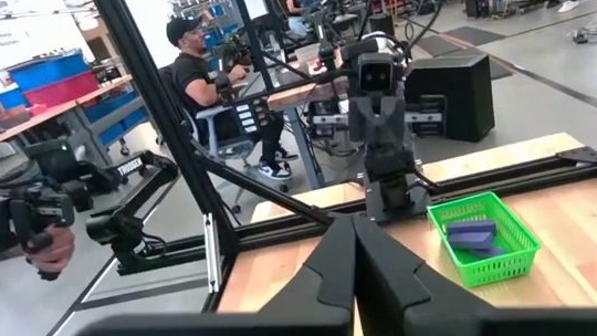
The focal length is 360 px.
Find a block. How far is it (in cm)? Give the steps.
Pixel: (467, 240)
Endpoints: (448, 240), (492, 240)
Size in the image = 492 - 448 = 44 px
Physical size ≈ 6.5 cm
Distance = focal length · physical size / size in the image = 360 · 6.5 / 44 = 53.2 cm
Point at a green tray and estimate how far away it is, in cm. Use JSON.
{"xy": [481, 207], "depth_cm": 59.7}
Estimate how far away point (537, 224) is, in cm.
57.4
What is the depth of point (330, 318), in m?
0.037
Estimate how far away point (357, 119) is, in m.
0.471
